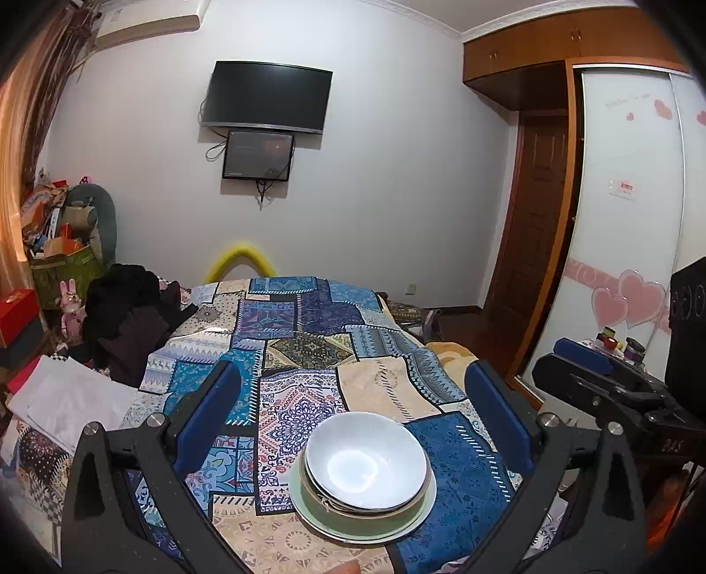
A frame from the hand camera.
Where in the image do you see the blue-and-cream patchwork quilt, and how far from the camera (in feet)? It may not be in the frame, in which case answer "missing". <308, 354>, 2.1 feet
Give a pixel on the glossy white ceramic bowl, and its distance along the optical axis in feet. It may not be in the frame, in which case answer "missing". <366, 462>, 1.0 feet
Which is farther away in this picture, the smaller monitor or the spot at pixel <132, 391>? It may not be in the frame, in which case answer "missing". the smaller monitor
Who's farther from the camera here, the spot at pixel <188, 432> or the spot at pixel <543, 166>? the spot at pixel <543, 166>
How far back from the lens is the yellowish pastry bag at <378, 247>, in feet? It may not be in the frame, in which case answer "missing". missing
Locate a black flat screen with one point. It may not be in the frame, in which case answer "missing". <267, 96>
